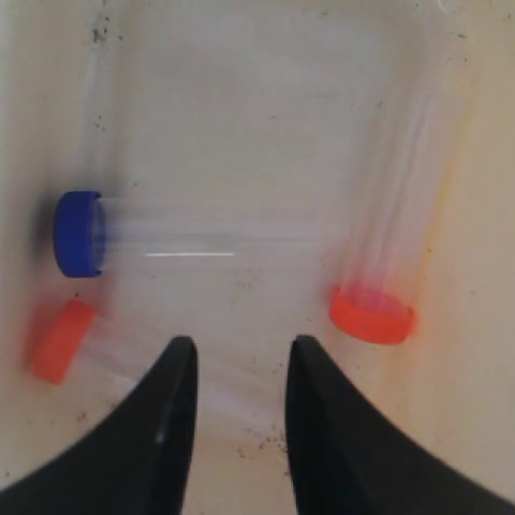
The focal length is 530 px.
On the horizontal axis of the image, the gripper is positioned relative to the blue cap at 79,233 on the right.
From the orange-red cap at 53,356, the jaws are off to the right as seen in the photo.
